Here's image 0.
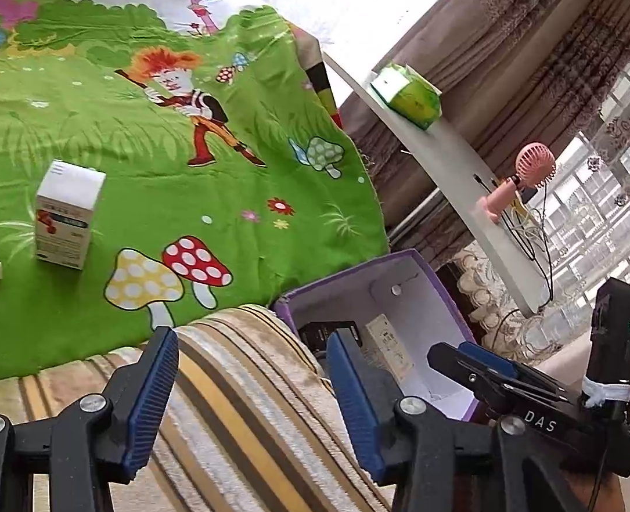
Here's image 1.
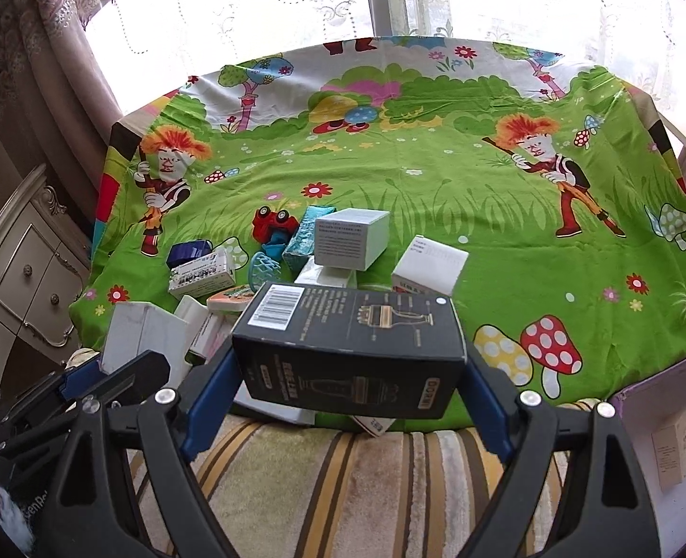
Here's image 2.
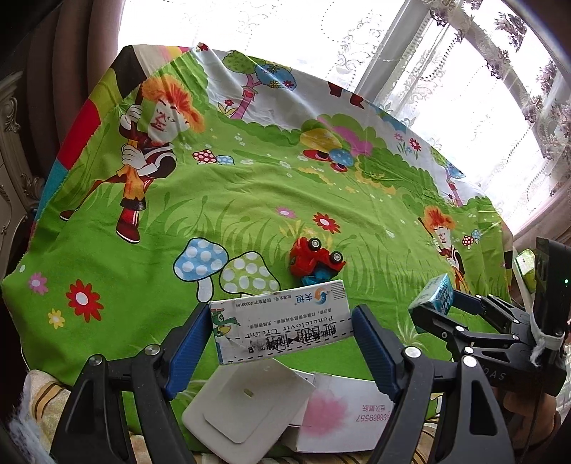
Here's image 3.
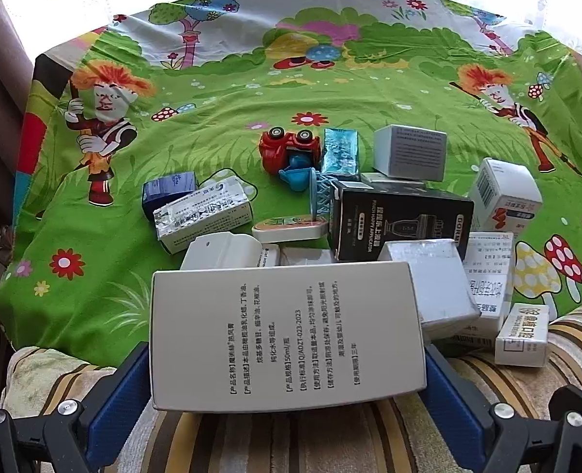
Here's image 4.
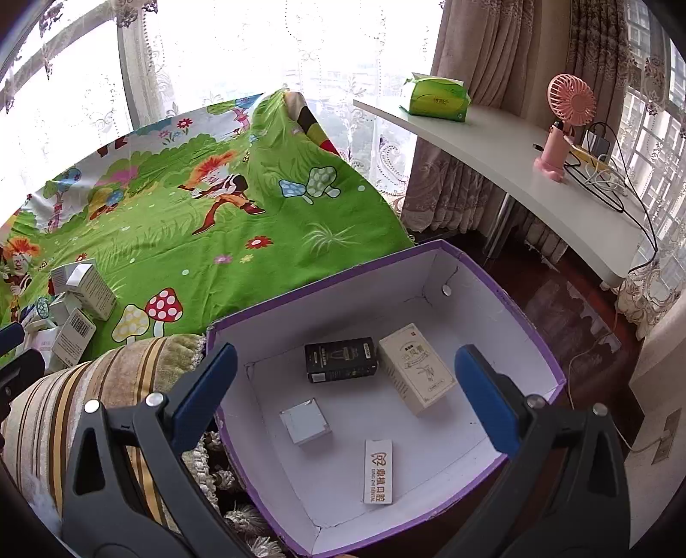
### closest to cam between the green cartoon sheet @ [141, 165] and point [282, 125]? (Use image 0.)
the green cartoon sheet @ [141, 165]

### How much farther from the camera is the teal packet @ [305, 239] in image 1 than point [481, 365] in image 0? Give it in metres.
0.069 m

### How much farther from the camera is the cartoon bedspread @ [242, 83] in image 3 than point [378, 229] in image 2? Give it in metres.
0.071 m

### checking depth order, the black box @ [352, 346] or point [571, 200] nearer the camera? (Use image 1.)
the black box @ [352, 346]

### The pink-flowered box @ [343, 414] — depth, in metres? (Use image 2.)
0.124 m

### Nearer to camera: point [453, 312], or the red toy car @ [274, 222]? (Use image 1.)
point [453, 312]

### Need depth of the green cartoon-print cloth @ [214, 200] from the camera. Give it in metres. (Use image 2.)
0.248 m

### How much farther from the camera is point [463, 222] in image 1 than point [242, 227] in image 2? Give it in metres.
0.045 m

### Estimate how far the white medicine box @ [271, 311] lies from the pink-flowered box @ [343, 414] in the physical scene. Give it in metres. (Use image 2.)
0.108 m

